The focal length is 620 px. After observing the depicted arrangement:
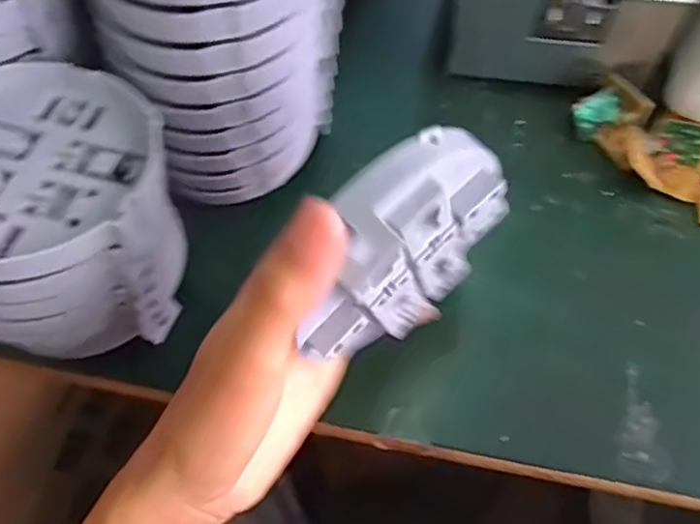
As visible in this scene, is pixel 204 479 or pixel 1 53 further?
pixel 1 53

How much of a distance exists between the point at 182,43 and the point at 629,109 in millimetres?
254

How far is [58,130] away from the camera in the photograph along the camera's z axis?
0.269 m

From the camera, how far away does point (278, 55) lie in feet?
0.899

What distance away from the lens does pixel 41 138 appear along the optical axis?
26.4 cm

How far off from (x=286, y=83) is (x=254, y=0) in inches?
2.08

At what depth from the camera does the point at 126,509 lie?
0.221m

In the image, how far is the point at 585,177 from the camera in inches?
14.34

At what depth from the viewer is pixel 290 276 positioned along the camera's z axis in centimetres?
18.8

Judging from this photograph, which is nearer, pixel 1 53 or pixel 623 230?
pixel 1 53

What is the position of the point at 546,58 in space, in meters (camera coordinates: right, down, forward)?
(0.118, -0.122, 0.367)

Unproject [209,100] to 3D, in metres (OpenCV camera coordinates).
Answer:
(-0.063, -0.073, 0.278)

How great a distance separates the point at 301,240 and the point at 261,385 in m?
0.051

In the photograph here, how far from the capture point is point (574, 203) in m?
0.361

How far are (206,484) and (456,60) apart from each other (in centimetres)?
28.6

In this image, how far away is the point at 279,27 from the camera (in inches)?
10.31

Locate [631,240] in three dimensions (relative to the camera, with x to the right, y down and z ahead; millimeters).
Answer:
(162, -12, 349)

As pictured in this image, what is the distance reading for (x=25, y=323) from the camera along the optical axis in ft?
0.857

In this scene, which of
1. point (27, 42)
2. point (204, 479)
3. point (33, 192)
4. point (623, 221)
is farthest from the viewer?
point (623, 221)

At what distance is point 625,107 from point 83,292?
309 mm

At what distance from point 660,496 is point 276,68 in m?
0.270

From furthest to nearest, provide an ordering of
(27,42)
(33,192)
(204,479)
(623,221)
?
(623,221), (27,42), (33,192), (204,479)

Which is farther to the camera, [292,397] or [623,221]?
[623,221]
